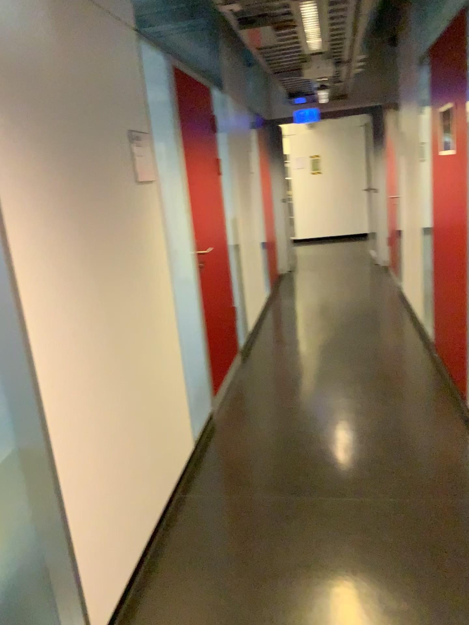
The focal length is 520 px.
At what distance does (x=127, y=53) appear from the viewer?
89.7 inches

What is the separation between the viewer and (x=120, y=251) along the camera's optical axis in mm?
2092

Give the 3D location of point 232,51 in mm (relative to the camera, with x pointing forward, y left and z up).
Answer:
(4539, 12, 2214)

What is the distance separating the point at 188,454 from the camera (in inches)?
112

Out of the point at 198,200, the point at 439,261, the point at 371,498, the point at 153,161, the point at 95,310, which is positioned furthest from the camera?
the point at 198,200

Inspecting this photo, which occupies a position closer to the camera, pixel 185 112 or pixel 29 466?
pixel 29 466

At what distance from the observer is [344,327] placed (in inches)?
189

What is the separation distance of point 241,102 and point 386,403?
308 cm

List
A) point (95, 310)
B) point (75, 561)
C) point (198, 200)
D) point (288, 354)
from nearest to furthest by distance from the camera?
point (75, 561)
point (95, 310)
point (198, 200)
point (288, 354)

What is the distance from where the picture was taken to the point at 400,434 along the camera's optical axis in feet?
9.35

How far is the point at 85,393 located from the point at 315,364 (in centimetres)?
254

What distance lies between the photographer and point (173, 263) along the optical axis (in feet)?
9.28

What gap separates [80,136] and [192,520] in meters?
1.66

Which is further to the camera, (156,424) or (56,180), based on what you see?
(156,424)

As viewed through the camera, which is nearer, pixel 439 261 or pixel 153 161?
pixel 153 161

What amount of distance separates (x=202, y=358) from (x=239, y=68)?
2.93 metres

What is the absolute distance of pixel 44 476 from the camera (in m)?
1.51

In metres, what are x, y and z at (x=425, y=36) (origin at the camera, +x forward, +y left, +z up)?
(3.61, -1.32, 1.86)

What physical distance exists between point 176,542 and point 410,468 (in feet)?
3.84

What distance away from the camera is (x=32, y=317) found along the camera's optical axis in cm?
145

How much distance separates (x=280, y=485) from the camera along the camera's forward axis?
2.50 m

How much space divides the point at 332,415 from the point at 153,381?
127cm

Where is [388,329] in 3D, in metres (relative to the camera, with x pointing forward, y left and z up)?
(4.61, -1.37, -0.21)
